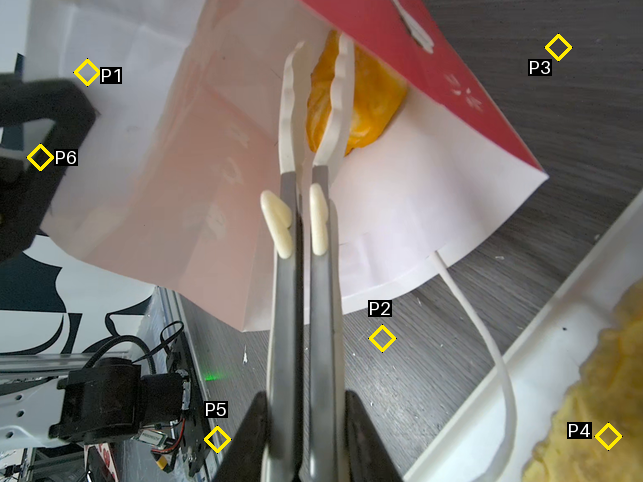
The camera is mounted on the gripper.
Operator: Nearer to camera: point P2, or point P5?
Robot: Point P2.
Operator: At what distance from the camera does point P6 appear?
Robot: 112 millimetres.
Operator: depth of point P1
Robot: 106 millimetres.
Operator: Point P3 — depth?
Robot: 179 millimetres.
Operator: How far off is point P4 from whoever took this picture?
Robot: 109 millimetres.
